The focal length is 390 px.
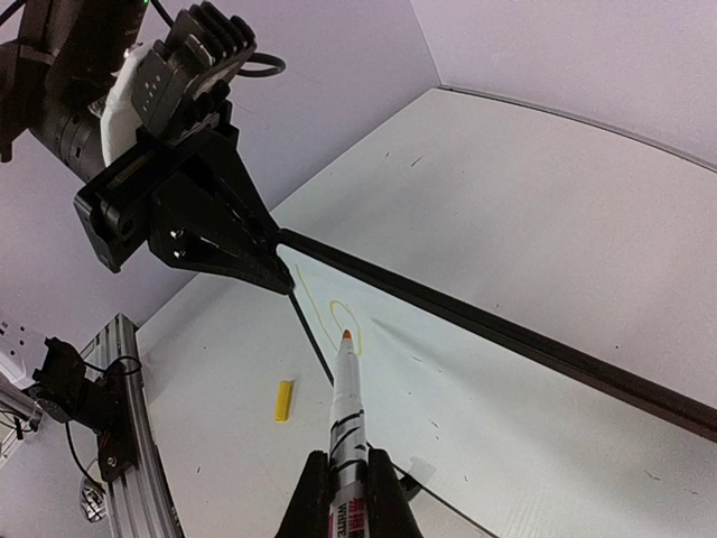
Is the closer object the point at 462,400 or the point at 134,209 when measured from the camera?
the point at 462,400

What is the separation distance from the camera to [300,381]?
38.7 cm

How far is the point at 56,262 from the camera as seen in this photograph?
0.496 m

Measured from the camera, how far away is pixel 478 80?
0.613 metres

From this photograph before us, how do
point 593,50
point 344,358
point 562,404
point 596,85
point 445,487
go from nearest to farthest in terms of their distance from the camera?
point 562,404
point 344,358
point 445,487
point 593,50
point 596,85

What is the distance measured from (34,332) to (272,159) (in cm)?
44.6

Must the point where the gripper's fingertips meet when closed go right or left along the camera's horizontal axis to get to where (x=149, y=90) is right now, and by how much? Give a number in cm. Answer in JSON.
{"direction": "left", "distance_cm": 7.1}

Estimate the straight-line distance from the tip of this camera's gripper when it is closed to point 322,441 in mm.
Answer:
263

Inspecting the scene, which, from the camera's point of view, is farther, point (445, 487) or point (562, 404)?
point (445, 487)

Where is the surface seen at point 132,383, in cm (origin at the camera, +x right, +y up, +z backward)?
(-31.8, -16.7, -48.7)

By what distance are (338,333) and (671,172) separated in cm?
43.4

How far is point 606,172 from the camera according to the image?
14.86 inches

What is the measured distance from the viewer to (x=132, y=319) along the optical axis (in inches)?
24.02

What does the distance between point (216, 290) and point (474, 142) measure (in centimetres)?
43.6

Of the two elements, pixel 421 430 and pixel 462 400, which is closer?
pixel 462 400

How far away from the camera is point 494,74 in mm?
569

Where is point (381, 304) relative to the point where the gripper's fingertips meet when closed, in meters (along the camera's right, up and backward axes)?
(0.009, 0.039, -0.039)

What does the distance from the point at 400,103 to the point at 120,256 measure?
63.3 cm

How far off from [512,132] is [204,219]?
47.2cm

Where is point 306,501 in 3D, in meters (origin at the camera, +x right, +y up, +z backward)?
(-0.009, -0.048, -0.069)

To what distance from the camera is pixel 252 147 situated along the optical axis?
58.7 cm

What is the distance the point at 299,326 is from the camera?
1.431 feet

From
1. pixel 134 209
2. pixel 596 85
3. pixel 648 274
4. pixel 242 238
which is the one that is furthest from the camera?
pixel 596 85

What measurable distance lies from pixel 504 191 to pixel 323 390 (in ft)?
1.008

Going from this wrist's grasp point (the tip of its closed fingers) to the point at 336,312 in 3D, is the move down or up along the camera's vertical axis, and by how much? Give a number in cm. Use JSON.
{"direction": "up", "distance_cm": 3.3}

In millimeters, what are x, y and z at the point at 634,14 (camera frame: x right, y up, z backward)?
(327, 294, -290)

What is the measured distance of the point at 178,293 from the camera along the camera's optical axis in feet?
1.968
